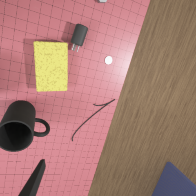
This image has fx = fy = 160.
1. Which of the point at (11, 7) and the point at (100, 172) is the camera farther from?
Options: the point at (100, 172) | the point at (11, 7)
the point at (100, 172)
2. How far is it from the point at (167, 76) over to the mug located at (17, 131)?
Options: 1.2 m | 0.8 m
1.2 m
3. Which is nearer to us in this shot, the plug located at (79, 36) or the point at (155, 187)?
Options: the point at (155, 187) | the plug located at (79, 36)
the plug located at (79, 36)
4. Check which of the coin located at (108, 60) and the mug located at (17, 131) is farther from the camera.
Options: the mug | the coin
the coin
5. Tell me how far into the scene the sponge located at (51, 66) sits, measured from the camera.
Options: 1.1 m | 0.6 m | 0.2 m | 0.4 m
0.4 m
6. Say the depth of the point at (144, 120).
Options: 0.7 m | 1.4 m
1.4 m
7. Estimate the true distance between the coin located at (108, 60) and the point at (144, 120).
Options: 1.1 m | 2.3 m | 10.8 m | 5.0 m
1.1 m
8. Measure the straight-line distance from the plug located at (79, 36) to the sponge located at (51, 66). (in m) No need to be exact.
0.1 m
